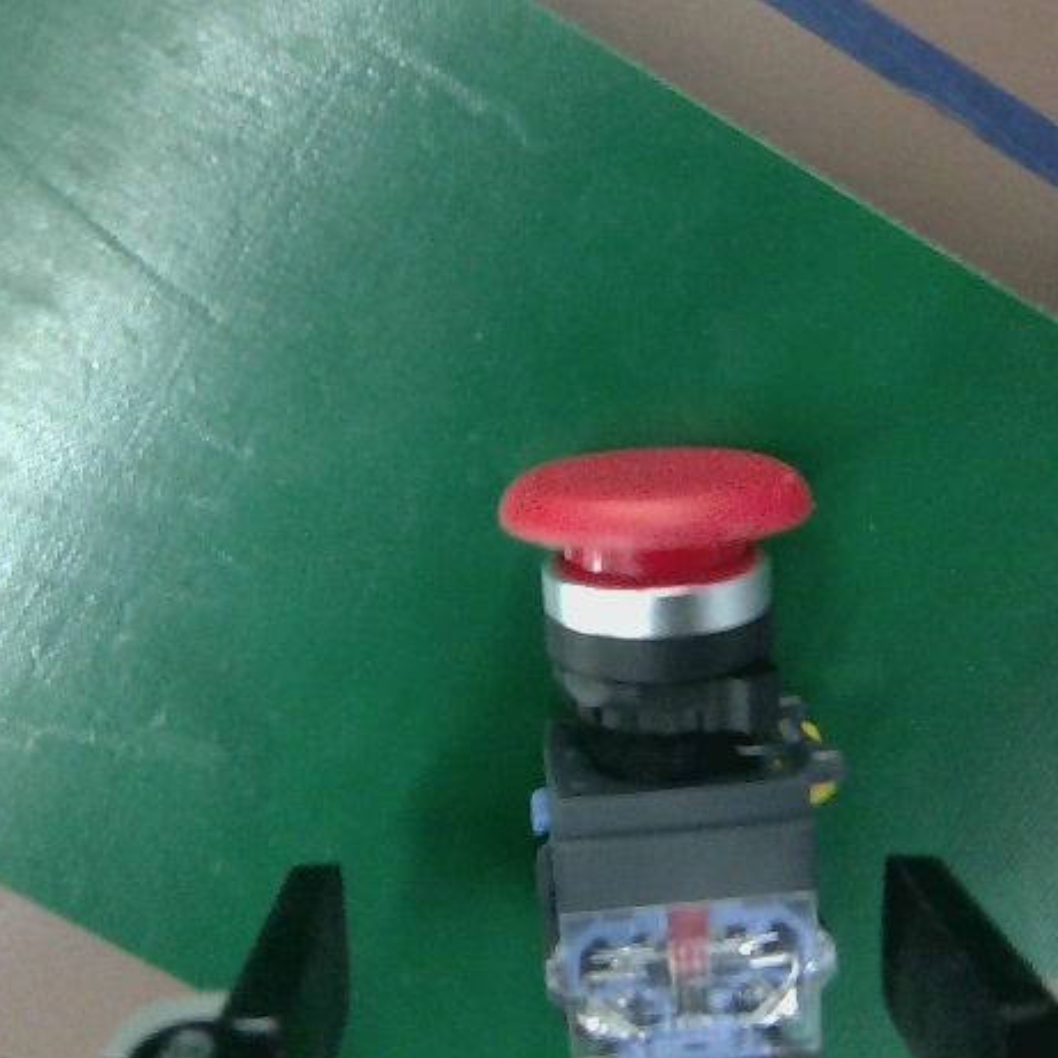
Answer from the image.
Checking: how far is the red button at 634,515 from my camera right now (cm)? Answer: The camera is 13.4 cm from the red button at 634,515.
In the real world, how long is the red button at 634,515 (cm)? Answer: About 4.1 cm, I think.
